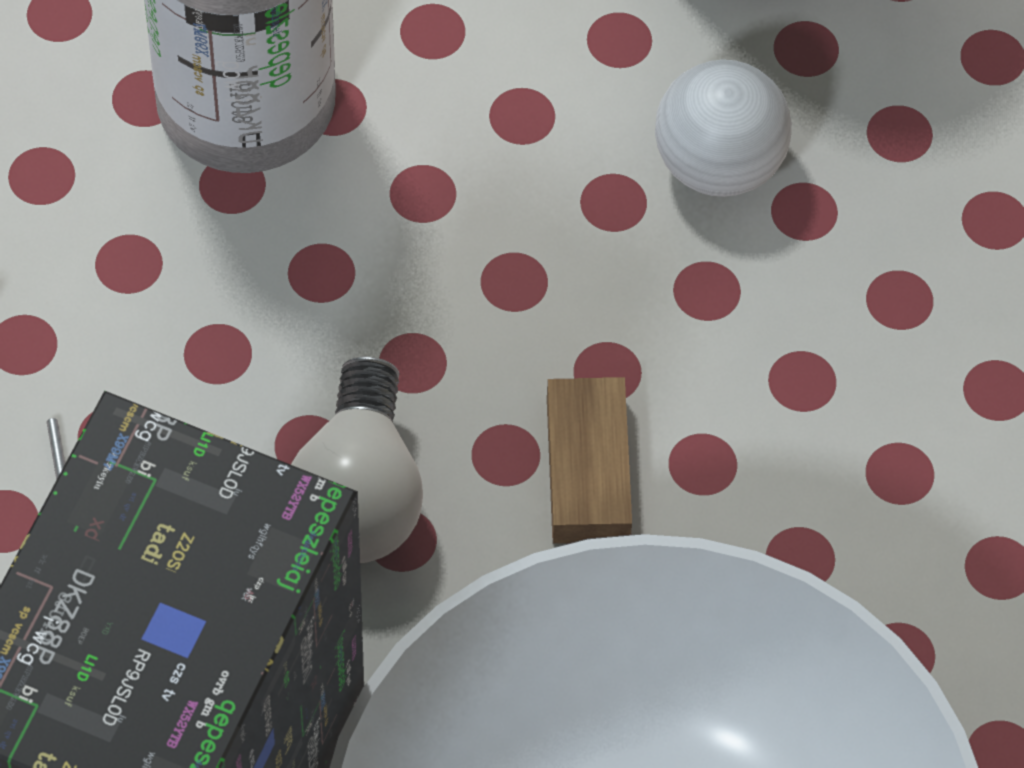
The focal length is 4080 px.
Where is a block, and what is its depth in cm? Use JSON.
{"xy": [588, 459], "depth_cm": 114.8}
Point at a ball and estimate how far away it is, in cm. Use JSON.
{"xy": [723, 128], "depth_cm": 116.9}
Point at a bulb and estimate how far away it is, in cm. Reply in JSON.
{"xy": [369, 456], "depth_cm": 111.9}
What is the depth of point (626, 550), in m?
1.088
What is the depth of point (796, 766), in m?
1.106
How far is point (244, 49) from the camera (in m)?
1.141
